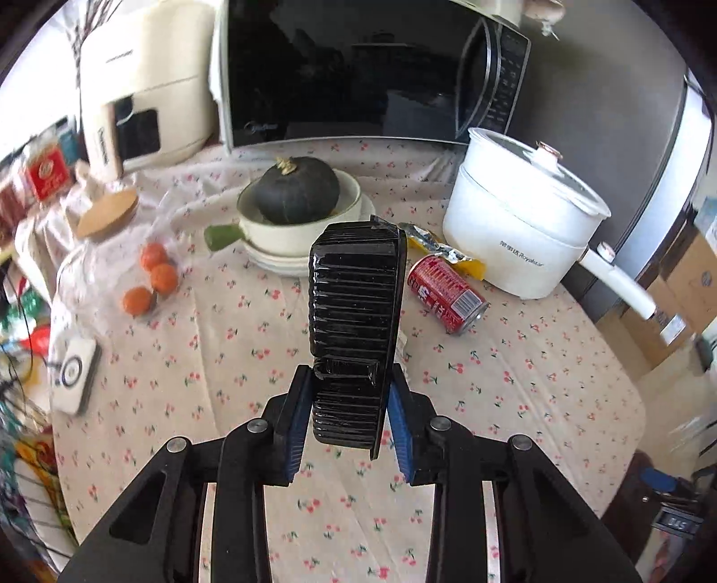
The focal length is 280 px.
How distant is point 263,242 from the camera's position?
0.941 feet

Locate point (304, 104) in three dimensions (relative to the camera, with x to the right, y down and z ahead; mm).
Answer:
(-57, -246, 275)

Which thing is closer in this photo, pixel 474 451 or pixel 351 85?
pixel 474 451

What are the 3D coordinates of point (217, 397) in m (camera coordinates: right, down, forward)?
(-0.125, 0.089, 0.226)

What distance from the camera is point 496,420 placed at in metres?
0.230

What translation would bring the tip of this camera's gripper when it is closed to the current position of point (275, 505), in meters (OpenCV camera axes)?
(-0.061, 0.131, 0.044)

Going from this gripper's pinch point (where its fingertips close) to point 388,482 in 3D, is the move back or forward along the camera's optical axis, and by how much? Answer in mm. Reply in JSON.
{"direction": "forward", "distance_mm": 65}

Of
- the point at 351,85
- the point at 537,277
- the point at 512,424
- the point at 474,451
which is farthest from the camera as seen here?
the point at 537,277

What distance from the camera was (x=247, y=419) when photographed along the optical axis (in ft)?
0.716

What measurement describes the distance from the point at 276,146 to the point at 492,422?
44.1 cm

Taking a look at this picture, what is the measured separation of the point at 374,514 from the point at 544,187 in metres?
0.360

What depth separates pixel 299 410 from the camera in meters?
0.085

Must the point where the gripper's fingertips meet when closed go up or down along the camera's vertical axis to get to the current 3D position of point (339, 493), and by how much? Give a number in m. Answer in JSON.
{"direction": "down", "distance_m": 0.123}

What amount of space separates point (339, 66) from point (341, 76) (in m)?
0.015

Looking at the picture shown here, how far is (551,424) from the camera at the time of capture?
22.4 centimetres

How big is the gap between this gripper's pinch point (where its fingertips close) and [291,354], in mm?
148

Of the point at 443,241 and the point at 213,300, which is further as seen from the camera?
the point at 443,241

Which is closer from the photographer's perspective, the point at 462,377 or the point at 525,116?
the point at 462,377

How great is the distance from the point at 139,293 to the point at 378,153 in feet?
1.313

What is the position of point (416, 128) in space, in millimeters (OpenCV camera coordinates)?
(100, -262, 346)

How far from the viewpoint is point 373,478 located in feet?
0.649

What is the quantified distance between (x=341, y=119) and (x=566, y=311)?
0.450 metres

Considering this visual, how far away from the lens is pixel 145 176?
29.2cm

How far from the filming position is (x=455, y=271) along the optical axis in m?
0.288

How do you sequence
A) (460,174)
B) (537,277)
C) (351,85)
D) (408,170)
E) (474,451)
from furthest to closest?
(408,170) → (460,174) → (537,277) → (351,85) → (474,451)

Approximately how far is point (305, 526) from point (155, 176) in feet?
1.528

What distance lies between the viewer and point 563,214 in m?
0.233
